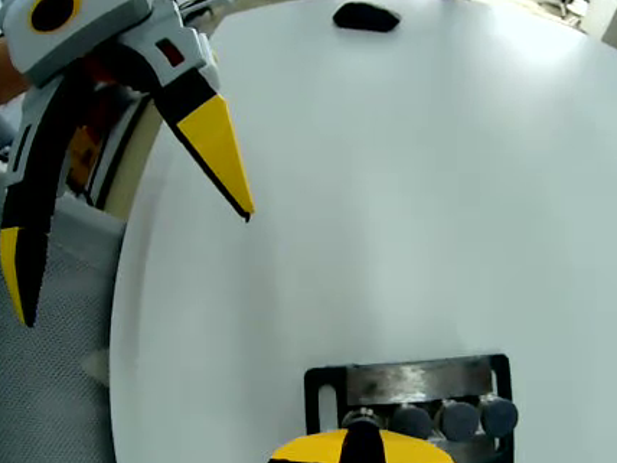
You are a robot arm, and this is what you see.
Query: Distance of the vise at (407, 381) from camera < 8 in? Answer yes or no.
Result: yes
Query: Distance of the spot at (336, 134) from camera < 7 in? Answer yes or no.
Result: no
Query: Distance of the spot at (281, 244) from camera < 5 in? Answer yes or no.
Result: no
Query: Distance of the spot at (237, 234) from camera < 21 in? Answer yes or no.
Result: yes
